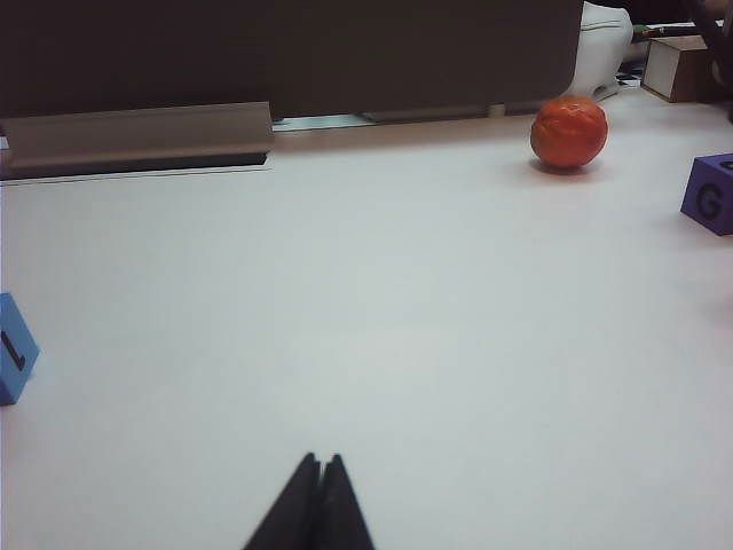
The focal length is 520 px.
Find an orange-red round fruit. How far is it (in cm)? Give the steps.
Location: (570, 126)
Edge pixels: (569, 95), (569, 167)
Span in the image = 167 - 95 = 72 px
Physical span ~ 7.5 cm
Depth = focal length * physical span / span in the image = 520 * 7.5 / 72 = 54.2 cm
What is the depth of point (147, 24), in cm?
67.3
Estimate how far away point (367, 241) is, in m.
0.47
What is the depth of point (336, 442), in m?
0.28
